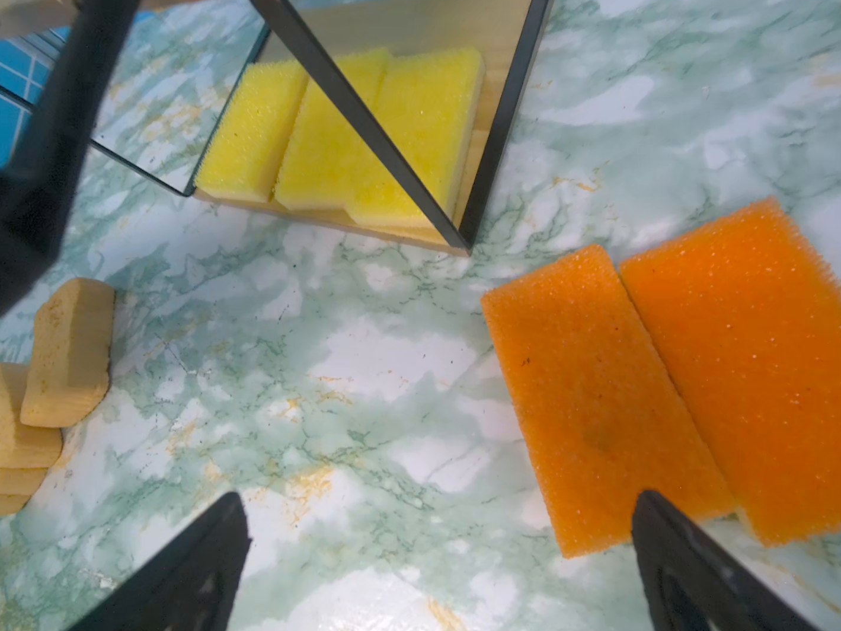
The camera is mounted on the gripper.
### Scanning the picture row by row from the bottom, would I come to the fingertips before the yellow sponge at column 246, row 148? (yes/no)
yes

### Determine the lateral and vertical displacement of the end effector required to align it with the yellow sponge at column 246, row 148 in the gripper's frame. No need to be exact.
15 cm left; 4 cm up

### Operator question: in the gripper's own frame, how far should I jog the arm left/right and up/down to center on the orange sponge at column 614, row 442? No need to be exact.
8 cm right; 4 cm down

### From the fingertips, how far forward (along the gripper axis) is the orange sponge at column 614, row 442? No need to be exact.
6 cm

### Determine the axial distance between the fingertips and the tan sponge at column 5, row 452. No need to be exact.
17 cm

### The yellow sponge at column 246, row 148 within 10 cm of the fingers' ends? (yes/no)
no

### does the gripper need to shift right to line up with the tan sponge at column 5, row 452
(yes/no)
no

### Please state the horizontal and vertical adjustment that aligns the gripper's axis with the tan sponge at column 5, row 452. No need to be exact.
34 cm left; 16 cm down

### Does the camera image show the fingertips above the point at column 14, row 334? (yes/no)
no

